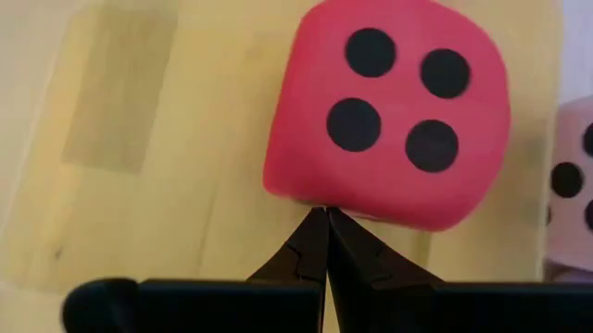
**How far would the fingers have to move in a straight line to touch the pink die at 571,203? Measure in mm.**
113 millimeters

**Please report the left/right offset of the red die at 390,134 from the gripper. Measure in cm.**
Right: 1.9 centimeters

